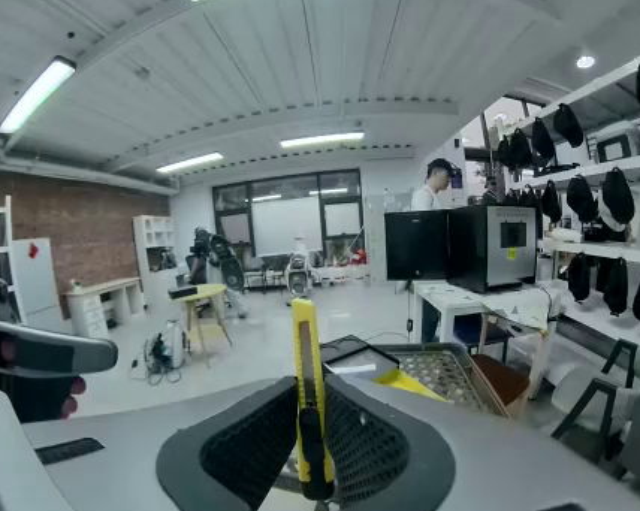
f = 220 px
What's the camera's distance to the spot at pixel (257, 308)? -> The camera is separated from the spot at pixel (257, 308) by 3.66 m.
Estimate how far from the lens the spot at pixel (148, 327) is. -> Looking through the camera, the spot at pixel (148, 327) is about 2.89 m away.
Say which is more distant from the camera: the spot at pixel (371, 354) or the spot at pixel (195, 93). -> Between the spot at pixel (371, 354) and the spot at pixel (195, 93), the greater distance from the camera belongs to the spot at pixel (195, 93).
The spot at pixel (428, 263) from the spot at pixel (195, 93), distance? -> The spot at pixel (195, 93) lies at a distance from the spot at pixel (428, 263) of about 3.00 m.
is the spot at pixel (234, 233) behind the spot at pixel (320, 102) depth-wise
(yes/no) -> Yes.
